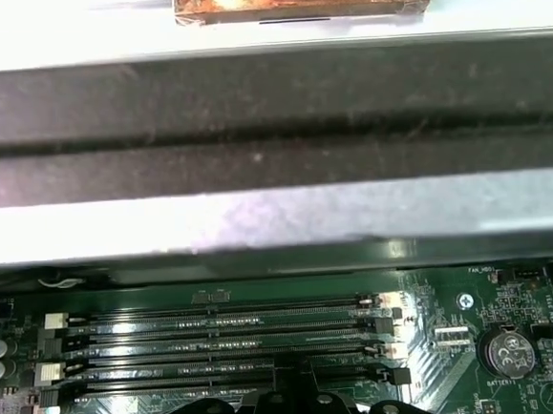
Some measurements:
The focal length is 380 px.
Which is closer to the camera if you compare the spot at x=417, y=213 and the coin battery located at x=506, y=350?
spot at x=417, y=213
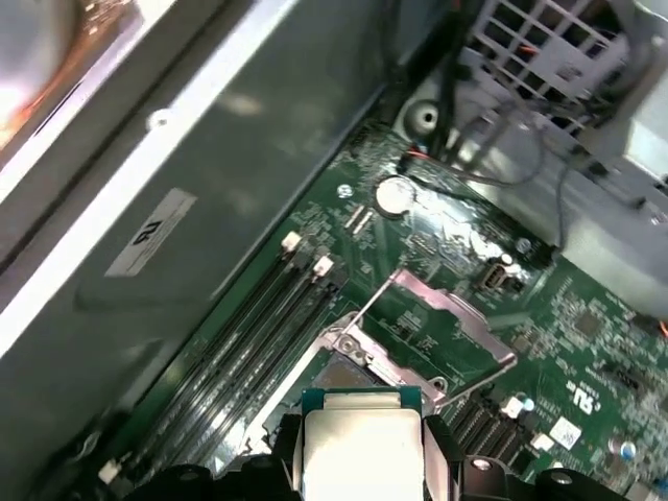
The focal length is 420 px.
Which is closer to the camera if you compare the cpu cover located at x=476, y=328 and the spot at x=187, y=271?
spot at x=187, y=271
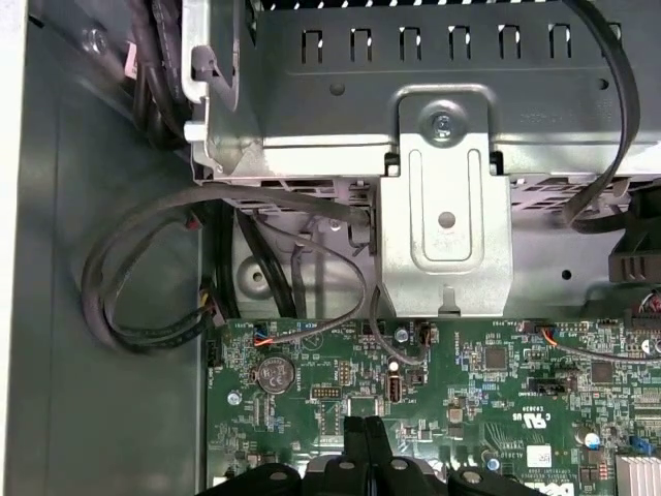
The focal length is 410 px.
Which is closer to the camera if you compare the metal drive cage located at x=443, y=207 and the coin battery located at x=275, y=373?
metal drive cage
